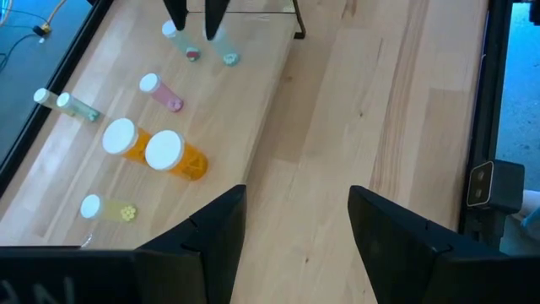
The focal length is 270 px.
State the lateral offset of the white cap at pixel 164,153 with respect to the gripper tips. Use cm.
left: 12.8
Along the gripper's pointing direction, how far is the fingertip plane from the white cap at pixel 164,153 in cm?
18.0
